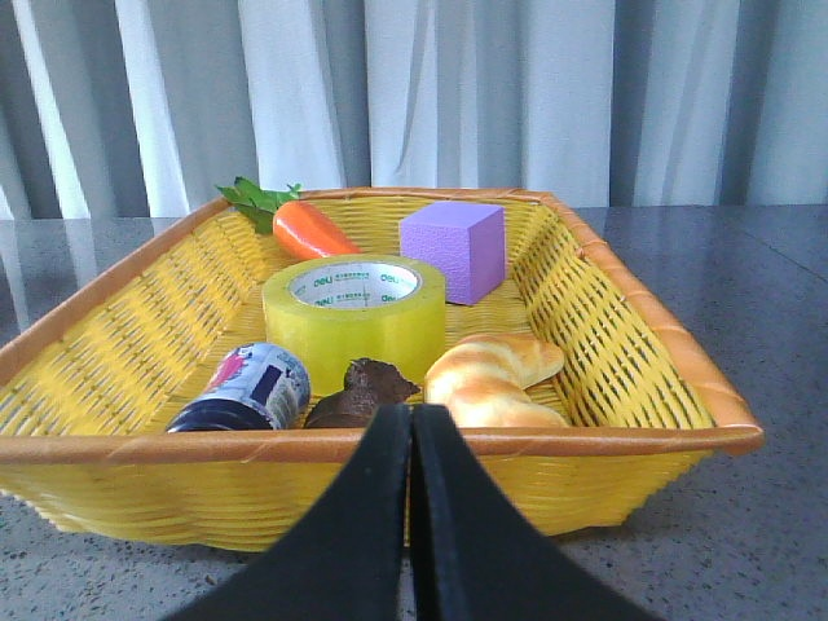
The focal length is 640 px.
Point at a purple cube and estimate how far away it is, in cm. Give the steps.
Position in the image: (456, 236)
Edge pixels: (400, 252), (505, 252)
Size in the image = 505 - 400 = 105 px
True size ≈ 8.0 cm
Distance = focal length * true size / size in the image = 640 * 8.0 / 105 = 48.8 cm
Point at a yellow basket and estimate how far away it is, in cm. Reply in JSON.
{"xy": [96, 381], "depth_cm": 30.4}
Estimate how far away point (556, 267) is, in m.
0.449
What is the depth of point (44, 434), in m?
0.264
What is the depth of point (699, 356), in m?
0.257
